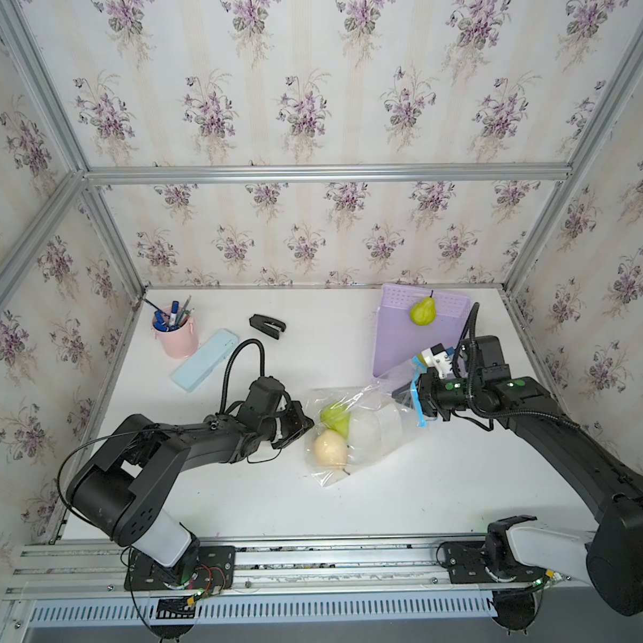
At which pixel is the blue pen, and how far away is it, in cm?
(175, 305), 101.7 cm
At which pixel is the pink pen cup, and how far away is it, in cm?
(182, 342), 102.8 cm
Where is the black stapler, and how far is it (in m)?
(259, 322), 1.117 m
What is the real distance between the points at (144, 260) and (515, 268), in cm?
113.4
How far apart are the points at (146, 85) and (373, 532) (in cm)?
104.2
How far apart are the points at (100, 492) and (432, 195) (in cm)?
98.7
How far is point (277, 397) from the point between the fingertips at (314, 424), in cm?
19.6
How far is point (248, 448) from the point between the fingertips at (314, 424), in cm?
24.6
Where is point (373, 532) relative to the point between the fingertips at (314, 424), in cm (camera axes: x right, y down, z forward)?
11.9, 18.9, -11.3
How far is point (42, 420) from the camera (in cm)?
82.8
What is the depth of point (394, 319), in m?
1.15
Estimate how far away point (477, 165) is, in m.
0.98
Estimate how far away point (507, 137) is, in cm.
93.1
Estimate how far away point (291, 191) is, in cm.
103.3
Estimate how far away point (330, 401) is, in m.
0.90
